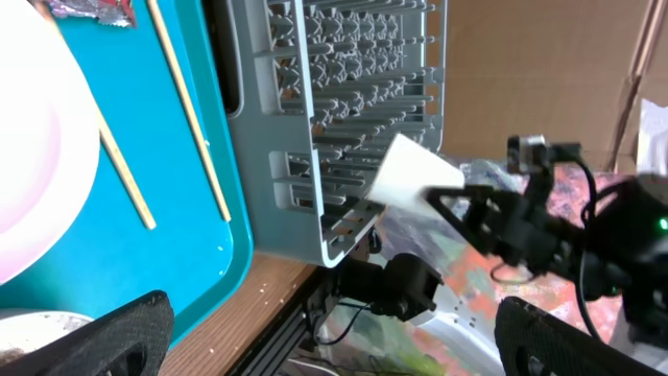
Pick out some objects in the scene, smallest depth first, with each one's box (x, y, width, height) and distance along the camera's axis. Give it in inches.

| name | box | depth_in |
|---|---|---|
| wooden chopstick | [33, 2, 124, 228] | 9.4 |
| blue tray | [0, 0, 253, 345] | 10.0 |
| gray plastic dish rack | [213, 0, 234, 267] | 18.4 |
| cardboard box | [442, 0, 219, 169] | 29.0 |

